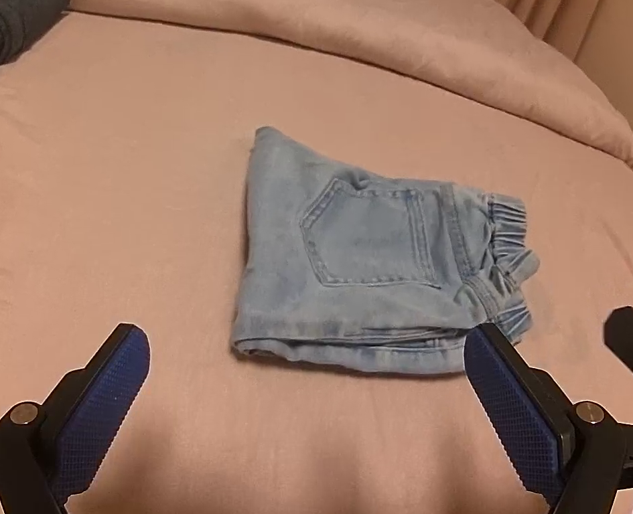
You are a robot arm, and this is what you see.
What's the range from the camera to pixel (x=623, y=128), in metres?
0.69 metres.
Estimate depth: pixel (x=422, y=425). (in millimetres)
246 millimetres.
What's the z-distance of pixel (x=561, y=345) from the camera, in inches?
13 inches.
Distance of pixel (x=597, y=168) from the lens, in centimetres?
63 centimetres.
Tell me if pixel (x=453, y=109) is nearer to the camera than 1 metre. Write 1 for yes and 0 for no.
1
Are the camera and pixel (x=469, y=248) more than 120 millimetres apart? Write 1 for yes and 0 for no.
1
